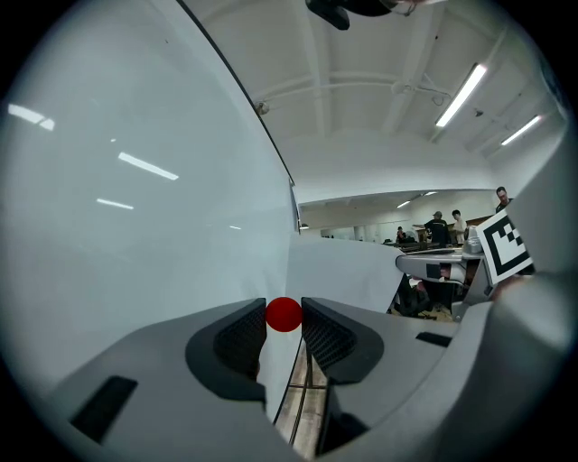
(1) Does the spot near x=284, y=314 or the spot at x=353, y=164 sit farther from the camera?
Solution: The more distant is the spot at x=353, y=164.
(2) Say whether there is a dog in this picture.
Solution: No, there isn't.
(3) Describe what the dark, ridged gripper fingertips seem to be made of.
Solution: They seem to be made of black rubber or a similar flexible plastic.
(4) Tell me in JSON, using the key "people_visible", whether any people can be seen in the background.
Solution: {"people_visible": true}
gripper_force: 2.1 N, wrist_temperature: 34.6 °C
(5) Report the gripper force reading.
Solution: The gripper force reads 2.1 N.
